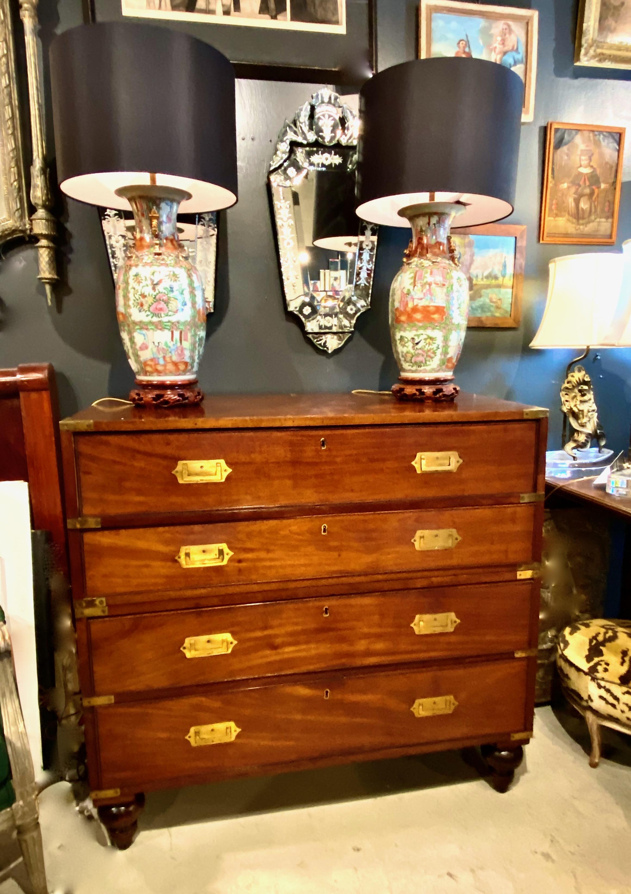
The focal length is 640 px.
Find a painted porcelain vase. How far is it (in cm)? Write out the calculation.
Pixel: (159, 293)
Opposite edges: (150, 186), (166, 384)
Size in the image = sqrt((166 - 150)^2 + (384 - 186)^2) = 199 px
Real size: about 42.8 cm
Distance from the camera = focal length * real size / size in the image = 640 * 42.8 / 199 = 137.6 cm
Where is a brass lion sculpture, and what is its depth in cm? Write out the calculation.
Pixel: (581, 411)
Opposite edges: (575, 366), (575, 458)
Size in the image = 458 - 366 = 92 px
Real size: about 25.6 cm
Distance from the camera = focal length * real size / size in the image = 640 * 25.6 / 92 = 178.1 cm
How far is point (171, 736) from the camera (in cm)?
139.8
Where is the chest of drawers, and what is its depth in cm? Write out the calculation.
Pixel: (300, 584)
Opposite edges: (79, 627), (540, 541)
Size in the image = sqrt((540 - 79)^2 + (627 - 541)^2) = 469 px
Real size: about 102.0 cm
Distance from the camera = focal length * real size / size in the image = 640 * 102.0 / 469 = 139.2 cm
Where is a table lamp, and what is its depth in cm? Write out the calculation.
Pixel: (152, 169)
Opposite edges: (130, 24), (176, 402)
Size in the image = sqrt((176 - 130)^2 + (402 - 24)^2) = 381 px
Real size: about 77.6 cm
Distance from the camera = focal length * real size / size in the image = 640 * 77.6 / 381 = 130.4 cm
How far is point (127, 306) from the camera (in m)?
1.372
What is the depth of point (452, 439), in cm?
139.3
